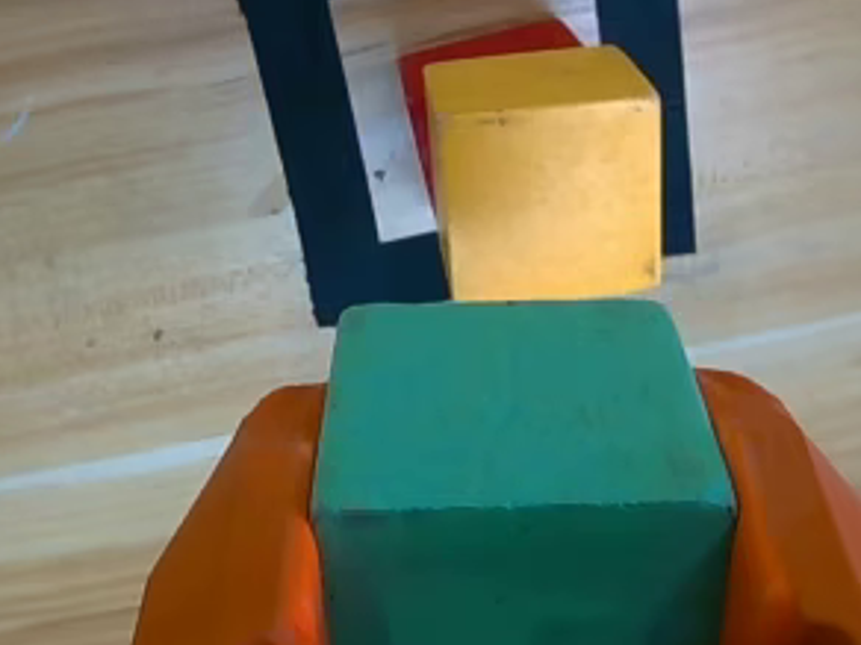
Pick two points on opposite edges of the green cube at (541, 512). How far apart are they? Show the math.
Actual size ≈ 4.0 cm
Opposite edges: (317, 517), (735, 508)
Size in the image = √((735 − 317)² + (517 − 508)²) = 418 px
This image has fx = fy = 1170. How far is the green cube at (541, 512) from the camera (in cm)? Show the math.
Depth = focal length × actual size ÷ size in the image = 1170 × 4.0 ÷ 418 = 11.2 cm
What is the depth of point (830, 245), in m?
0.309
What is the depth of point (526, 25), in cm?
27.7
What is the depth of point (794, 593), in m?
0.100
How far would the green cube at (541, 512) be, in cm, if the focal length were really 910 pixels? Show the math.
Depth = focal length × actual size ÷ size in the image = 910 × 4.0 ÷ 418 = 8.7 cm
